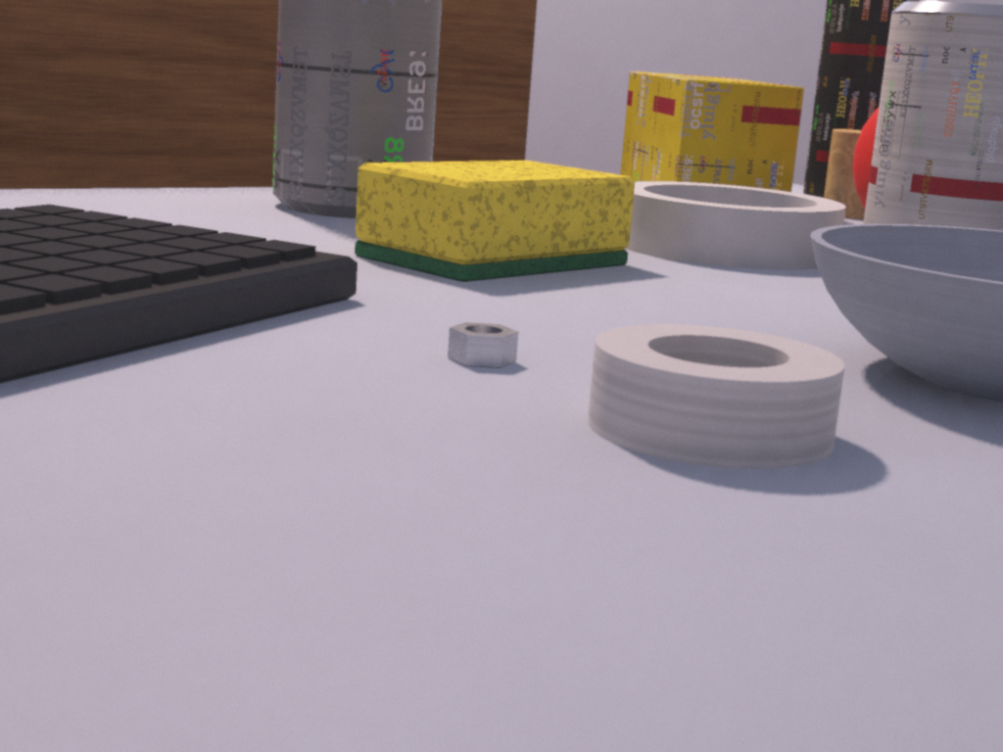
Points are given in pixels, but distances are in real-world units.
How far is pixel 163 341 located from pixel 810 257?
1.005ft

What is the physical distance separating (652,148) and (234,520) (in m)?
0.589

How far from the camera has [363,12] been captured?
1.956 feet

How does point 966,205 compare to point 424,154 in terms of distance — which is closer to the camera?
point 966,205

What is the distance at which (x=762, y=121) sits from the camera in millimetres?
745

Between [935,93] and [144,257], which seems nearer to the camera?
[144,257]

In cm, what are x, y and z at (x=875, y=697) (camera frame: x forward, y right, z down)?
(19.0, 5.1, 4.4)

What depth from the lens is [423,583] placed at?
0.218 meters

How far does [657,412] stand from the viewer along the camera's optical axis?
0.959ft

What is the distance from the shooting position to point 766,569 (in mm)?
235

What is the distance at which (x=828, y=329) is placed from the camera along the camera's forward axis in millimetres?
448

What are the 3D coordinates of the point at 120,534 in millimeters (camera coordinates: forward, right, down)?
(229, -63, 26)

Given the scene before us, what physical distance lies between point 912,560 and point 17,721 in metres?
0.152

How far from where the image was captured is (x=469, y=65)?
1.154 metres

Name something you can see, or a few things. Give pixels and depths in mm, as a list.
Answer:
- box (711, 130): 741 mm

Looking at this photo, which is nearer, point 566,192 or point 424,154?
point 566,192

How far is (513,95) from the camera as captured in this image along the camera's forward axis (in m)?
1.189

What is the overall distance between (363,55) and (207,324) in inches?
10.26
